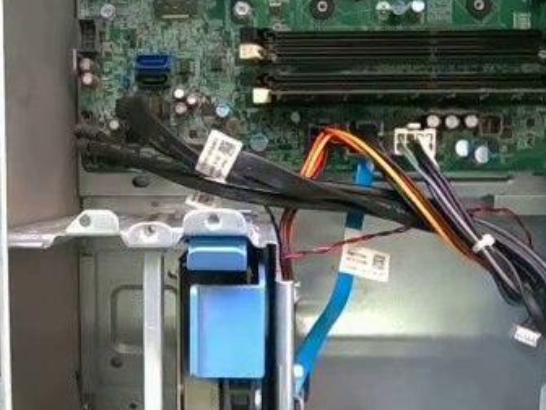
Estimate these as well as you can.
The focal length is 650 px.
- The surface at (434,331) is how far from the surface at (454,100)?
- 11.9 centimetres
- Let me know the depth of the surface at (454,100).
- 31.3 centimetres
- How far is the surface at (441,59) from me, looking through this camera?
- 31.0 centimetres
- Distance from camera: which is greater, the surface at (75,36) or the surface at (275,378)?
- the surface at (75,36)
- Depth reading at the surface at (434,331)?
- 34.3 centimetres
